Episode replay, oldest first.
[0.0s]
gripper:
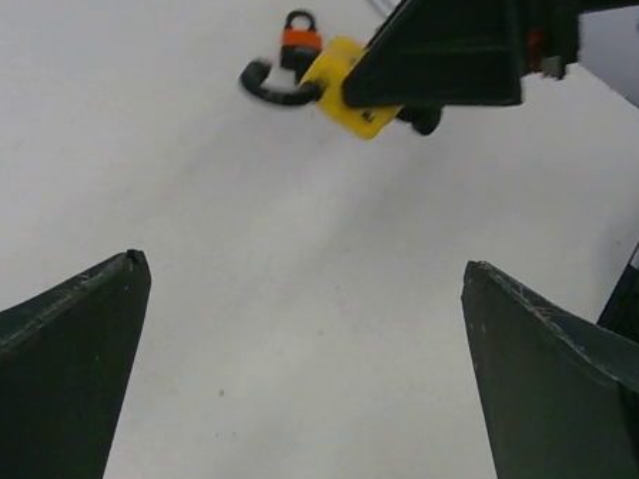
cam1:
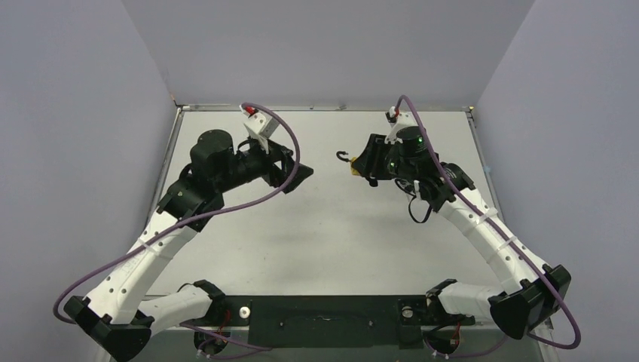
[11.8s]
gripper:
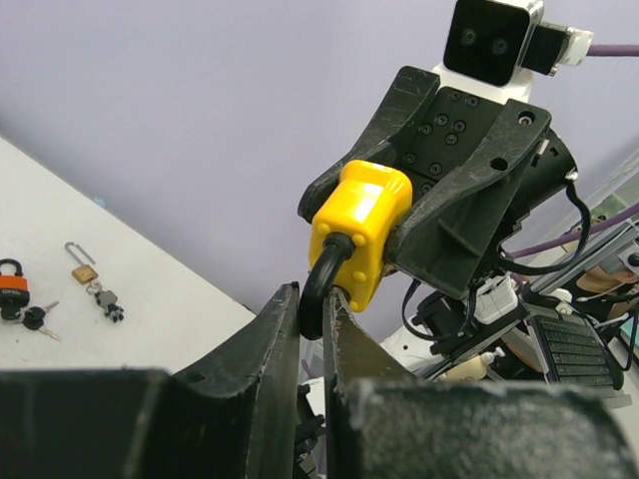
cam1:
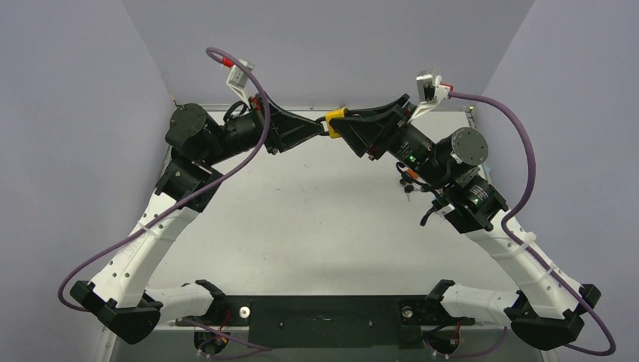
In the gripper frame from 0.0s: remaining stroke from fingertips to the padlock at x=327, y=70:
14.4 centimetres
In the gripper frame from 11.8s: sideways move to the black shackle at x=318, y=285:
0.2 centimetres right
